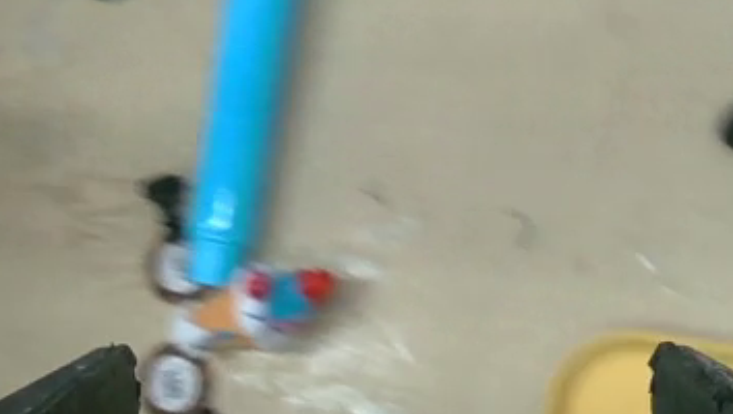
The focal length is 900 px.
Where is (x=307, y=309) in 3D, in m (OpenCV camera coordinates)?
(-0.026, 0.045, 0.392)

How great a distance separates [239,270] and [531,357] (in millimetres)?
139

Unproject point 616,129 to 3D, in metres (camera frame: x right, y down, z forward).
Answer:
(0.110, -0.034, 0.394)

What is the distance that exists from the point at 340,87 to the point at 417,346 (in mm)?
131

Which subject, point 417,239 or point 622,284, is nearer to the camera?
point 622,284

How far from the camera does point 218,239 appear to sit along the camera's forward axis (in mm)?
414

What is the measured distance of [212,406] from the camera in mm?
425

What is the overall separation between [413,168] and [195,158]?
114mm

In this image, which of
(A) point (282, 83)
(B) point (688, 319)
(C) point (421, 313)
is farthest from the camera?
(A) point (282, 83)

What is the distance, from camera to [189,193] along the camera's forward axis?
452 millimetres

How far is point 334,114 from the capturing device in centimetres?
43.8

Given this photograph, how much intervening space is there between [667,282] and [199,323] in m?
0.206

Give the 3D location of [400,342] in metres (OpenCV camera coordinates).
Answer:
(0.016, 0.061, 0.404)

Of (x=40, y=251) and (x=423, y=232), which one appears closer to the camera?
(x=423, y=232)

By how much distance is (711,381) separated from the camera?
12.1 centimetres

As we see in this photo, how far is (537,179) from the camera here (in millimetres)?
400

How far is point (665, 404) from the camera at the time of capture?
0.139m

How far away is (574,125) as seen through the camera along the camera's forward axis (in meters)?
0.400

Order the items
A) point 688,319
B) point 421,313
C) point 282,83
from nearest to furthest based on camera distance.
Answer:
point 688,319
point 421,313
point 282,83

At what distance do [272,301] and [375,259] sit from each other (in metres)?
0.056

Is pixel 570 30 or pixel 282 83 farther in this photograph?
pixel 282 83

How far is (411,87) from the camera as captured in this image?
42.9cm

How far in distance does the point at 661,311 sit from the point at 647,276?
16mm
